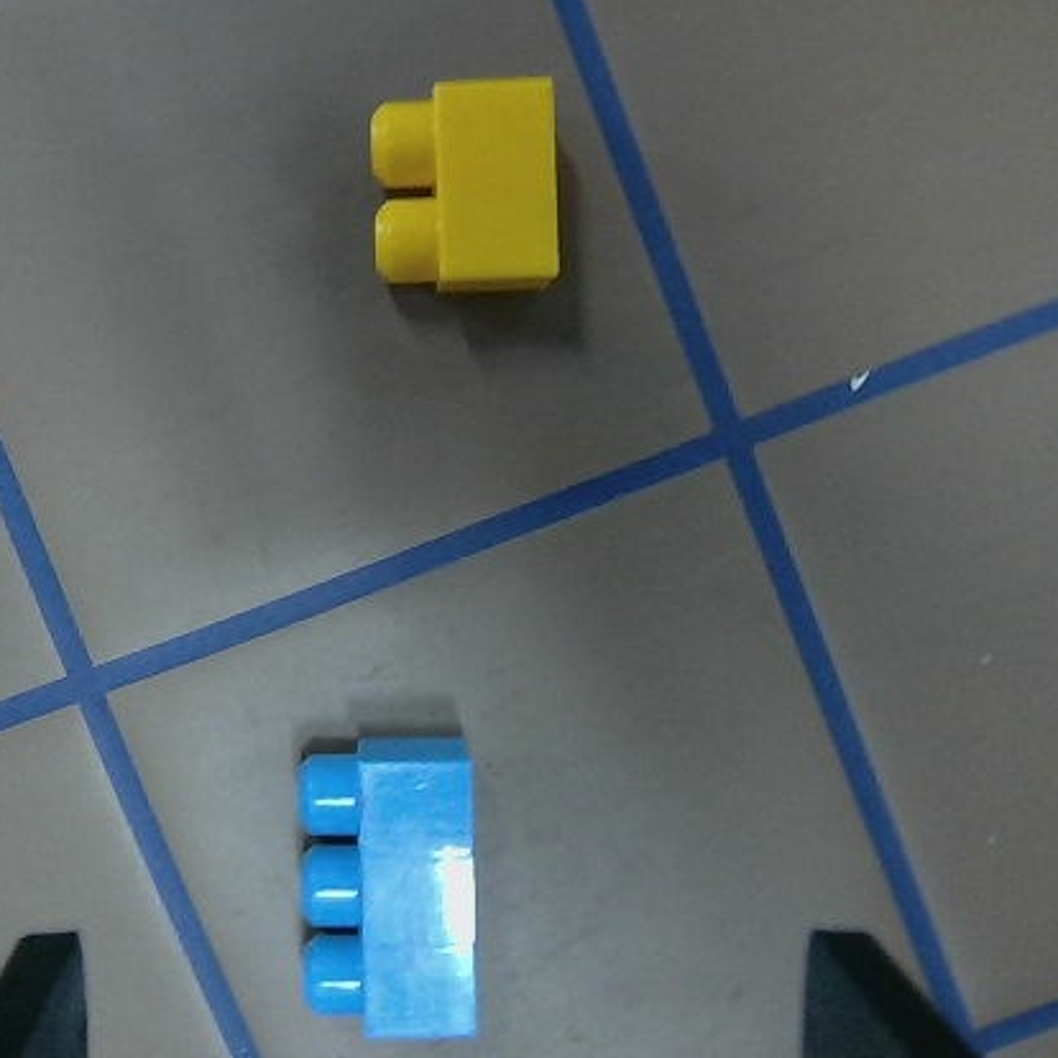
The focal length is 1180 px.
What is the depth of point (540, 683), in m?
0.401
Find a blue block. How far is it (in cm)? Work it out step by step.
Position in the image: (394, 890)
Edge pixels: (387, 737), (387, 1036)
Size in the image = 1036 − 737 = 299 px
True size ≈ 9.9 cm
Distance from the camera = focal length × true size ÷ size in the image = 1180 × 9.9 ÷ 299 = 39.1 cm
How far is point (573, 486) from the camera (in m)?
0.398
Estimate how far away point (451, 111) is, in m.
0.365
